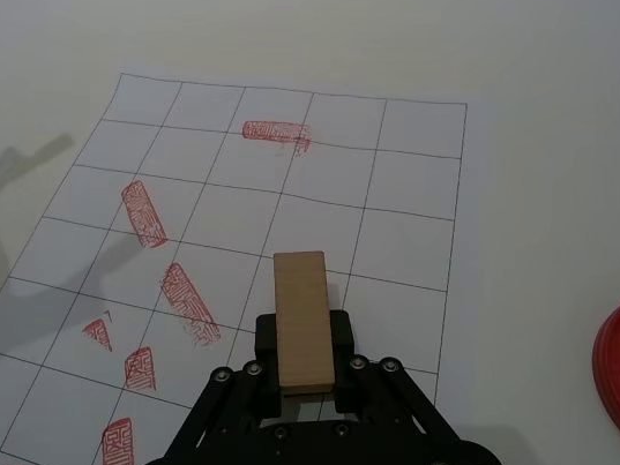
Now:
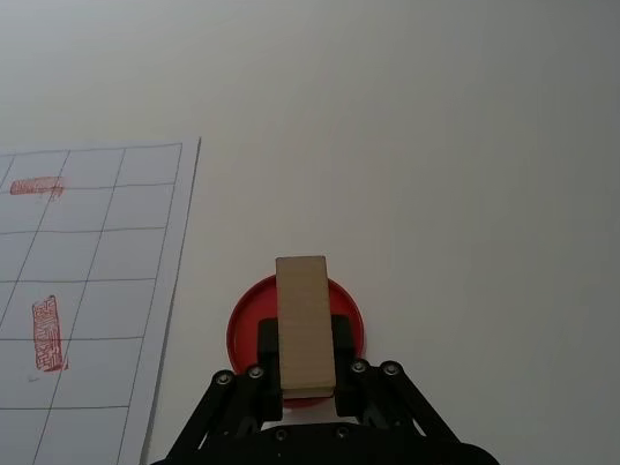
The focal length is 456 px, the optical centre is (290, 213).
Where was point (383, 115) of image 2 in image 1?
out of view
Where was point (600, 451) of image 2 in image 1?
out of view
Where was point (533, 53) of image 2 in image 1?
out of view
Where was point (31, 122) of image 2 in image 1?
[262, 48]
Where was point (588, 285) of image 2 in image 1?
out of view
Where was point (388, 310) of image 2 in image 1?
out of view
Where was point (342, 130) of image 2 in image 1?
out of view
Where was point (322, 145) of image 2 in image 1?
out of view
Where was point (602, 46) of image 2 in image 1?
out of view
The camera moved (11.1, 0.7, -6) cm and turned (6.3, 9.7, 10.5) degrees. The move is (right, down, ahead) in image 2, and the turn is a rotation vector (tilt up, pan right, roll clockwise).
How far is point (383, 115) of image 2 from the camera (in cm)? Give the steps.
Same point in image 1: out of view, so can't triangulate
Depth by eye ~ 30.3 cm
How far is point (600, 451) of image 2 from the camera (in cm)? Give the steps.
Same point in image 1: out of view, so can't triangulate
Depth by eye ~ 18.4 cm
